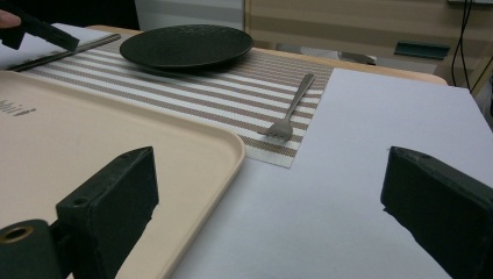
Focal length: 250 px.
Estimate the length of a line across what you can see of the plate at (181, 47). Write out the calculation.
True span ≈ 19.9 cm
Edge pixels: (120, 52), (251, 40)
Span in the image = √((251 - 120)² + (52 - 40)²) = 132 px
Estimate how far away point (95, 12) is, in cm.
114.5
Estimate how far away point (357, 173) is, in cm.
20.8
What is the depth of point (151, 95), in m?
0.31
